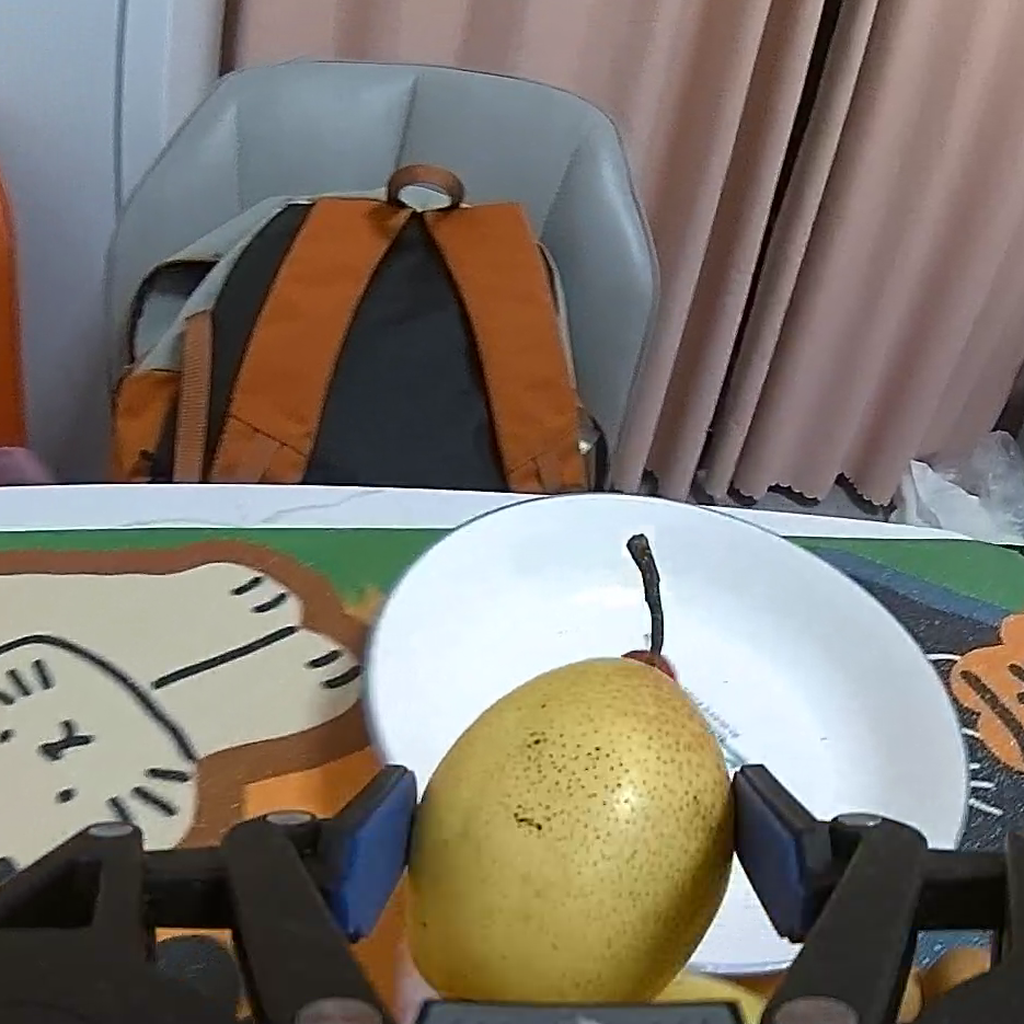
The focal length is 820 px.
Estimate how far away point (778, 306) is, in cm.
149.7
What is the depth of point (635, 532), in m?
0.328
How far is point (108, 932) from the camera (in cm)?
6.6
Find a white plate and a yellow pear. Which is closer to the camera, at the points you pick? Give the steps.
White plate: at (802, 670), depth ≈ 32.1 cm
Yellow pear: at (571, 853), depth ≈ 11.7 cm
Depths: 11.7 < 32.1
Closer to the camera: yellow pear
